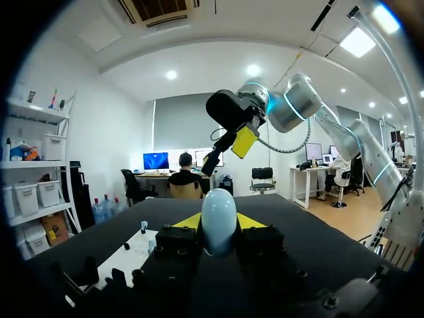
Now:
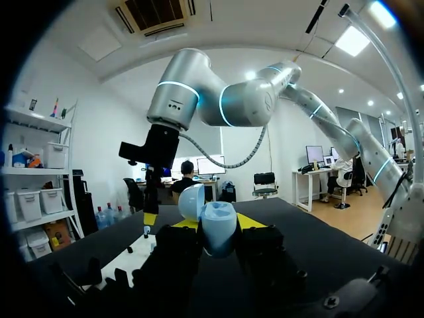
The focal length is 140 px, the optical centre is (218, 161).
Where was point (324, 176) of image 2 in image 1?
[322, 174]
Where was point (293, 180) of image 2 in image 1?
[290, 176]
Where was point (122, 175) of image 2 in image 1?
[120, 166]
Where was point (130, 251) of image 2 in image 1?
[127, 248]
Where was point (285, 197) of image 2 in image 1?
[282, 193]
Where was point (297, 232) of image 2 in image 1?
[297, 232]
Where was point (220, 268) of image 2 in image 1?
[220, 267]
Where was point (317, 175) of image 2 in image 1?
[314, 173]
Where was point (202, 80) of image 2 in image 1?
moved
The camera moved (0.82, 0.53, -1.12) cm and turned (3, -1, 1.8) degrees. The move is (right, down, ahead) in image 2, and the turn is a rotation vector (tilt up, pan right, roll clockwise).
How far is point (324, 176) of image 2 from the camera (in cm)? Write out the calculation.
Same point in image 1: (322, 174)
Lens distortion: too large to triangulate
Depth by eye ~ 243.4 cm
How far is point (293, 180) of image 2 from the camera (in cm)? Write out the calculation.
Same point in image 1: (290, 176)
Lens distortion: too large to triangulate
Depth by eye ~ 249.5 cm
